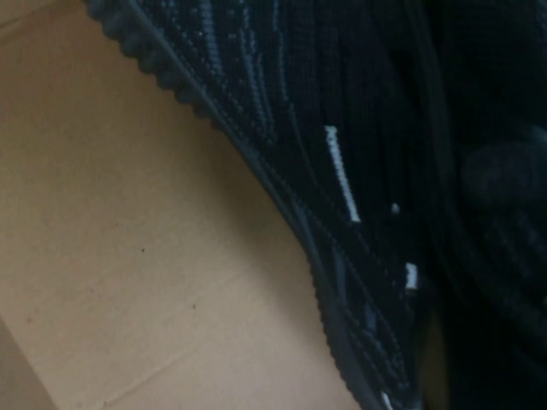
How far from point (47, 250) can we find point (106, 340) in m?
0.045

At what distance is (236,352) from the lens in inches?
8.82

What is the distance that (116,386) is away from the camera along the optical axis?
0.707 feet

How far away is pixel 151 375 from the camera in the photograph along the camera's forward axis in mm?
218

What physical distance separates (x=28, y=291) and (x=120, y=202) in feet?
0.170

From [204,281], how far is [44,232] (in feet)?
0.230

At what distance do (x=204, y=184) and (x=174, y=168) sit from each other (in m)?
0.015

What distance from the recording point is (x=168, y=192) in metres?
0.228

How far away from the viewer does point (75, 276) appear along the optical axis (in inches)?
8.56

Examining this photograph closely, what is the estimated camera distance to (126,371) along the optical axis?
0.217 meters

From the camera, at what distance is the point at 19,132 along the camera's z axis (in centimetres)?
22.1

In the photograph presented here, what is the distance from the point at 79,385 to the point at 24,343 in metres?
0.028

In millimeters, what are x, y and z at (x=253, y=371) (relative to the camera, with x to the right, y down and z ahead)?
(-6, 70, 224)

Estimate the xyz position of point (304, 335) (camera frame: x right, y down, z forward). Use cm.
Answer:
(1.7, 5.5, 22.9)

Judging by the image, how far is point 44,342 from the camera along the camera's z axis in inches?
8.37

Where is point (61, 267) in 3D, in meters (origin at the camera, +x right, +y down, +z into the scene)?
(-0.086, 0.024, 0.217)

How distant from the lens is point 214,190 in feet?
0.761
